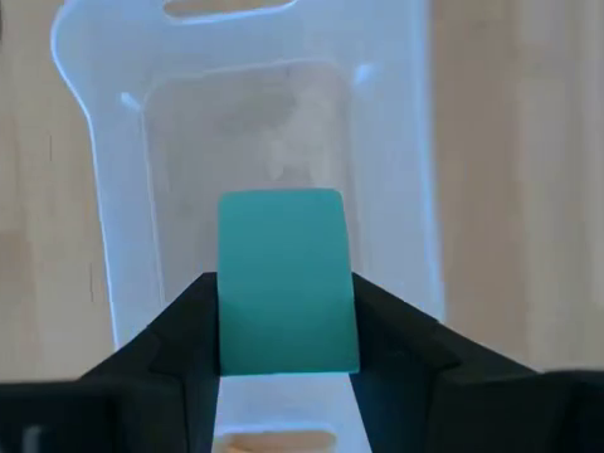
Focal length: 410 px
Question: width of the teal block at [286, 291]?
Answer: Best guess: 2.8 cm.

